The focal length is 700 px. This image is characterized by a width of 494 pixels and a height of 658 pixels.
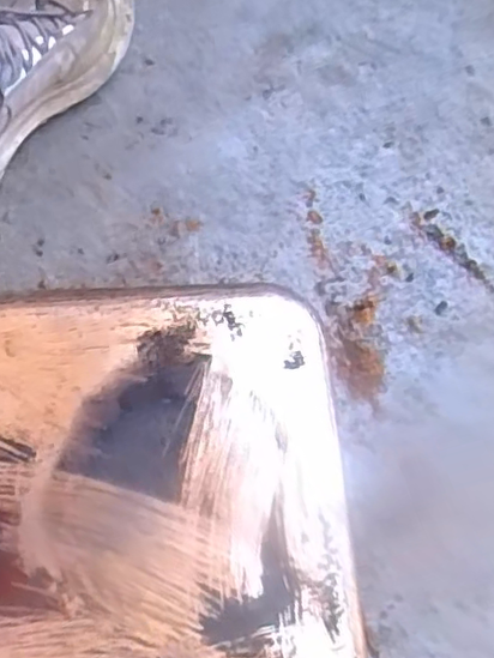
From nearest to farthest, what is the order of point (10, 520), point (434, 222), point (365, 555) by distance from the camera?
point (10, 520)
point (365, 555)
point (434, 222)

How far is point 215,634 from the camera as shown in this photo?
0.44 metres

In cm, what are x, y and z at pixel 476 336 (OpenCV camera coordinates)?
(19.9, 0.3, 68.2)

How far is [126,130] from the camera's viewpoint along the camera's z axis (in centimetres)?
67.1

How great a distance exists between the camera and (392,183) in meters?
0.70

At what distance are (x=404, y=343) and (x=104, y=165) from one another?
322 millimetres

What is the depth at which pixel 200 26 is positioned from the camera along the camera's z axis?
694 millimetres

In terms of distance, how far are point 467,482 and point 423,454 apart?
40mm

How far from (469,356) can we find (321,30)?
0.35m

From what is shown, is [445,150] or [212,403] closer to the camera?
[212,403]

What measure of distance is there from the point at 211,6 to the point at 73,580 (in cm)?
56.2

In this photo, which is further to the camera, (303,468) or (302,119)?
(302,119)

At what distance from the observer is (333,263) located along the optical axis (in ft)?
2.21

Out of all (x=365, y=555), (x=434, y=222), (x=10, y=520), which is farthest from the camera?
(x=434, y=222)

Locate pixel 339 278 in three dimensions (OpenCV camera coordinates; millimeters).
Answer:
(80, -48, 669)

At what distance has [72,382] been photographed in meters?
0.45

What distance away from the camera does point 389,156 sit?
2.302 feet

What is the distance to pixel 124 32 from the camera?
652mm

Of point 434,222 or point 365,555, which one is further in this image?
point 434,222

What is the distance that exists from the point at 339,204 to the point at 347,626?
378 millimetres

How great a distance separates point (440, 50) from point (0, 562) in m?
0.62

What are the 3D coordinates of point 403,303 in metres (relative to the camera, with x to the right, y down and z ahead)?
(0.136, -0.026, 0.672)

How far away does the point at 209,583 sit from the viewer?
0.44m
